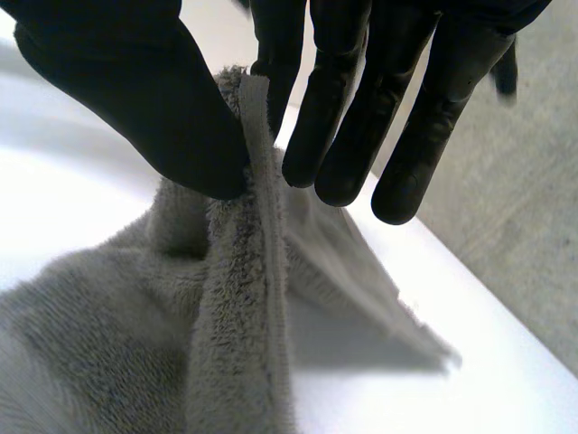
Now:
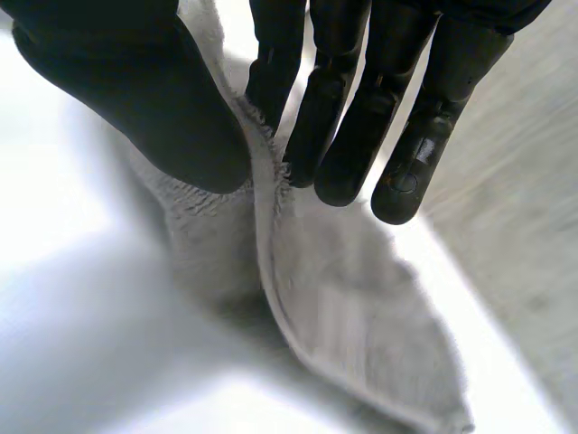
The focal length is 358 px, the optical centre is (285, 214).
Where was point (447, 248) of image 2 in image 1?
[487, 284]
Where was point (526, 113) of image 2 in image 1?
[533, 155]
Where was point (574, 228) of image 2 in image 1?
out of view
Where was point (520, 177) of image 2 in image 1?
[541, 212]
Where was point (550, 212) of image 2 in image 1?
[577, 241]
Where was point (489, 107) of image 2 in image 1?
[498, 153]
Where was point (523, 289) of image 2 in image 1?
[569, 315]
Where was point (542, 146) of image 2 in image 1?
[554, 182]
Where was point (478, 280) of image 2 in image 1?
[523, 311]
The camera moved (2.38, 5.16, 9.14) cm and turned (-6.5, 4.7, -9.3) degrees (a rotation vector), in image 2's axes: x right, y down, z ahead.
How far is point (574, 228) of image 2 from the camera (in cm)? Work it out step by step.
In image 1: out of view, so can't triangulate
Depth by eye ≈ 51.7 cm
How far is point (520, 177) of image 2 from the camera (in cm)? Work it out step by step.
In image 1: (541, 212)
Lens distortion: small
Without the rotation = (541, 212) rotated by (6.5, -4.7, 9.3) degrees = (500, 210)
Disparity in y = 210 - 177 = 33 px
Pixels from centre = 210 - 214 = -4 px
Depth = (focal length * move down - pixels from centre * move ahead) / disparity = (358 * 5.16 - (-4) * 9.14) / 33 = (1847.28 - (-36.56)) / 33 = 1883.84 / 33 = 57.1 cm
